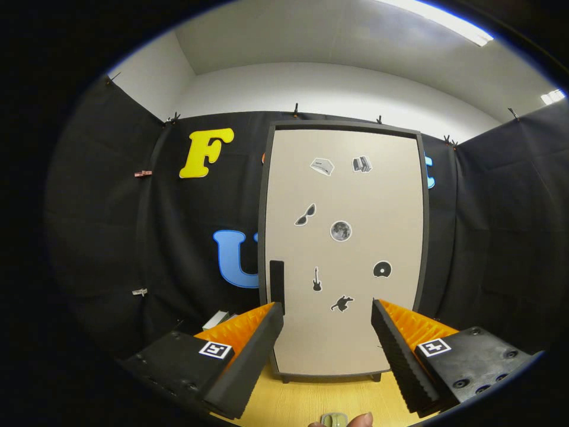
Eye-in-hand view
| extra camera distance pixel <219, 196> compared to pixel <363, 139> | 523 millimeters |
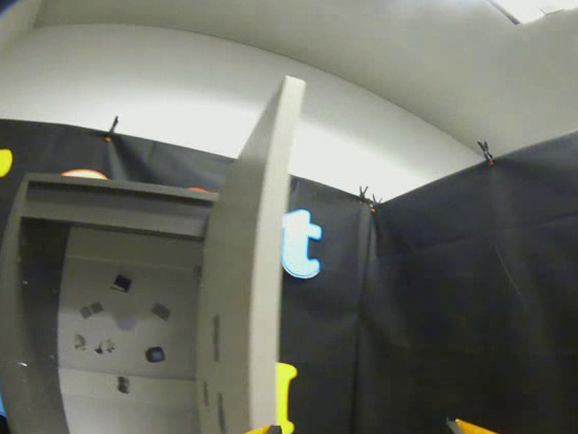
| extra camera distance pixel <343, 392> compared to pixel <521, 191> | 247 millimeters |
